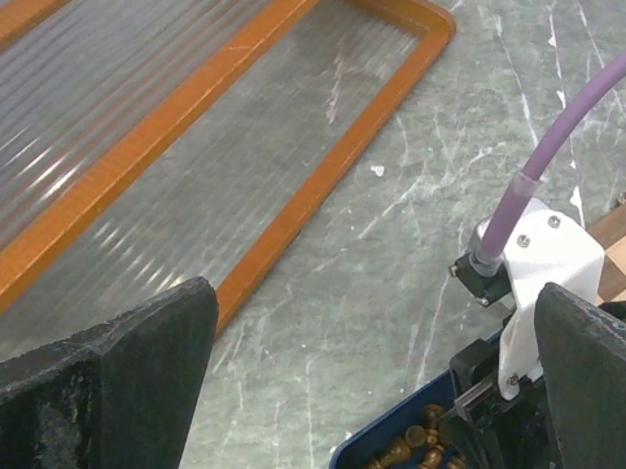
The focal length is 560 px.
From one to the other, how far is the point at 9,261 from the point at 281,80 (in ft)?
1.037

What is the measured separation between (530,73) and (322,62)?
0.209m

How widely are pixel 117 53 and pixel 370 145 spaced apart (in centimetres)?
22.1

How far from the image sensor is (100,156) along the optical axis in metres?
0.330

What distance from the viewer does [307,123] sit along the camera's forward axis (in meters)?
0.512

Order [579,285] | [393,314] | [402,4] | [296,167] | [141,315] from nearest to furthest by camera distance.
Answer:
[141,315] → [579,285] → [393,314] → [296,167] → [402,4]

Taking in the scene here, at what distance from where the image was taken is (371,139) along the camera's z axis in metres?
0.503

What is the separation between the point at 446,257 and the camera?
44.8 centimetres

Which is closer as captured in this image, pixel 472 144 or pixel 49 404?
pixel 49 404

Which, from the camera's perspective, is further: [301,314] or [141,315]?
[301,314]

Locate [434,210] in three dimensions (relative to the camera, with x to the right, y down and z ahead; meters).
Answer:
(0.105, -0.020, 0.468)

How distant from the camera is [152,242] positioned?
465 millimetres

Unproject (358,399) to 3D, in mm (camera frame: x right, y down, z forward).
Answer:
(33, 118, 400)

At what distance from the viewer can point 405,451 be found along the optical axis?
0.365m

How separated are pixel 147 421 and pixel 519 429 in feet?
0.597

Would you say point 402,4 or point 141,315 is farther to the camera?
point 402,4

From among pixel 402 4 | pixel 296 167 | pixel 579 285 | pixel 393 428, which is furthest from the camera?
pixel 402 4

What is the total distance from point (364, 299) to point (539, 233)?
0.726ft

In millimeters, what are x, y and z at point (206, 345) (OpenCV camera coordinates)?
(-26, 28, 149)

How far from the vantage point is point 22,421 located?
0.080m

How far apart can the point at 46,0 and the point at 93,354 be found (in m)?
0.337

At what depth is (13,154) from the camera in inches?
13.43

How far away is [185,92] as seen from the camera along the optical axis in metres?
0.330
